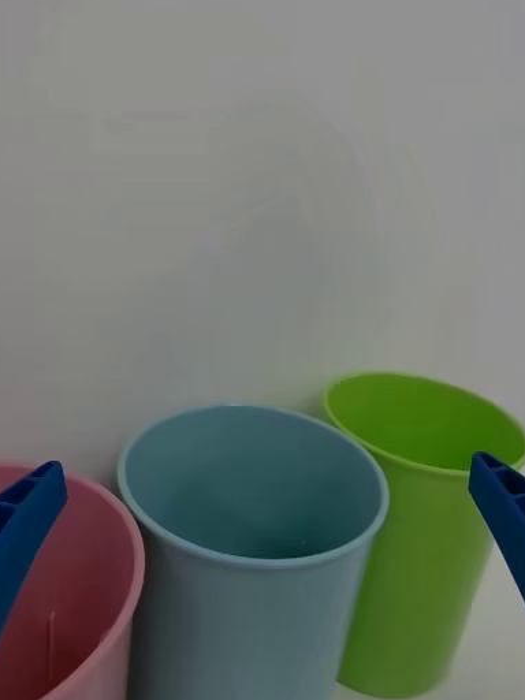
how far away is point (x=223, y=193) from the camera in this shot
Roughly is fine.
Answer: 36 centimeters
Estimate how far point (x=187, y=101) lies from point (x=413, y=671) in the physical scene. Roughly is fine.
Answer: 46 centimeters
Can you tell how far point (x=491, y=566) is from the camera? Roughly is fine.
Answer: 61 centimeters
Checking: how far is point (x=413, y=671) from my camera right now? Roughly is fine.
Answer: 44 centimeters
Does point (x=315, y=92) fall at a range of less than 23 centimeters from the camera? (yes/no)
Answer: no
So is point (x=432, y=316) further from the camera than 100 centimeters, would you say? (yes/no)
Answer: no
From where this photo was taken, how far away is point (x=187, y=101)? Roughly is fine.
Answer: 32 centimeters
